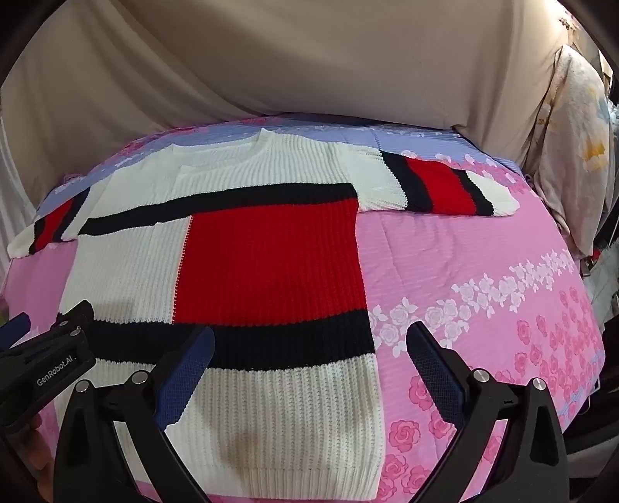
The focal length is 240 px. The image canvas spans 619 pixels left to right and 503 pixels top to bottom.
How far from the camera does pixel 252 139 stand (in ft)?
1.328

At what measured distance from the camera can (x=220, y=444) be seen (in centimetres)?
13.9

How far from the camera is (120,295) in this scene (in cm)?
21.4

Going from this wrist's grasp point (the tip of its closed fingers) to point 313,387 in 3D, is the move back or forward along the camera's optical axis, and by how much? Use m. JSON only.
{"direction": "forward", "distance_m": 0.043}

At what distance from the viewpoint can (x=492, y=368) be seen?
0.192 metres

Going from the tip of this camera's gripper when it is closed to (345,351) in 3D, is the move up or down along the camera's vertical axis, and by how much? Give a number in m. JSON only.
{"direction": "down", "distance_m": 0.039}

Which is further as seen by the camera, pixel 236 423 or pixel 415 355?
pixel 236 423

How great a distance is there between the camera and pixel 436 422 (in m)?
0.162

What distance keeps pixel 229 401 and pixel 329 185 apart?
27.2 centimetres

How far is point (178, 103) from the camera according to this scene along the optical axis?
438mm

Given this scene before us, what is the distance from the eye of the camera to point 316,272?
0.231m

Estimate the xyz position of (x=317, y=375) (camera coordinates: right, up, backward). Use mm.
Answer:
(6, -92, -178)

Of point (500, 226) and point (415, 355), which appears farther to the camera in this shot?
point (500, 226)

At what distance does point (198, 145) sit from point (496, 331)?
598 mm

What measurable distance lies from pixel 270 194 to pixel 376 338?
212 millimetres

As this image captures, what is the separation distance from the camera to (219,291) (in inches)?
8.49

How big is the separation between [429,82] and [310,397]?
24.40 inches

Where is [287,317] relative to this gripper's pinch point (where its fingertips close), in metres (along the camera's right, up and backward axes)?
(-0.022, -0.013, -0.076)

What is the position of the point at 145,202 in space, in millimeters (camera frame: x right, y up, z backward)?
(-258, 91, -303)

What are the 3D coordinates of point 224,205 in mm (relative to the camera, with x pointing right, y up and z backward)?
(-109, 70, -286)

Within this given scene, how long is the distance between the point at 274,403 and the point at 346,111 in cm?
58.3

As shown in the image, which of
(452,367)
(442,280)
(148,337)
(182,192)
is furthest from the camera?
(182,192)

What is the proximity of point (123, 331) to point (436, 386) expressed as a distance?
0.267 m

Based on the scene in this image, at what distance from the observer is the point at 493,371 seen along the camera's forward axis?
0.190m

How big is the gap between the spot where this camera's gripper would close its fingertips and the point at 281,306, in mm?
87

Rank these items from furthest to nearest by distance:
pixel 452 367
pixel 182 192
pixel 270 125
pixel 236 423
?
pixel 270 125
pixel 182 192
pixel 236 423
pixel 452 367

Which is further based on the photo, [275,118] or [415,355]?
[275,118]
